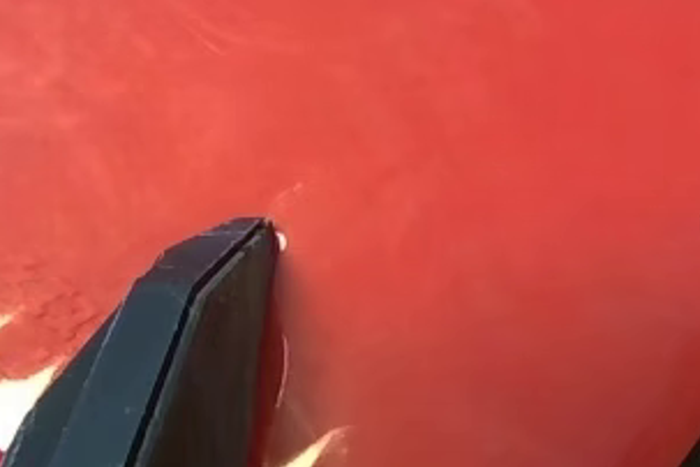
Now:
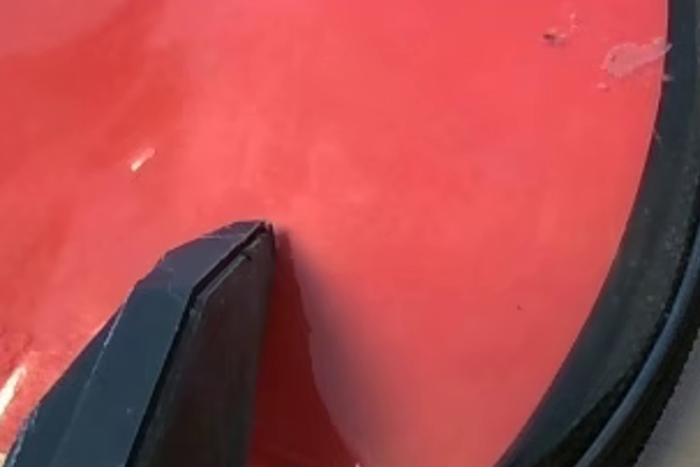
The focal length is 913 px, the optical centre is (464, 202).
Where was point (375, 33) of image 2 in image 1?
[537, 90]
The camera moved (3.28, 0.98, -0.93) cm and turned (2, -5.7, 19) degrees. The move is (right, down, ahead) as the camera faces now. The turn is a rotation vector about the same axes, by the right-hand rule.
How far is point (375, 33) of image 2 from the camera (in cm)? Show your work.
Match in image 1: (537, 90)
Lens distortion: small
With the camera's turn undone = (537, 90) rotated by (-2, 5.7, -19) degrees = (592, 88)
Parallax in x = 592 - 375 = 217 px
Pixels from centre = 592 - 464 = 128 px
Depth = (focal length * move right - pixels from centre * move ahead) / parallax = (913 * 3.28 - 128 * (-0.93)) / 217 = (2994.64 - (-119.04)) / 217 = 3113.68 / 217 = 14.3 cm
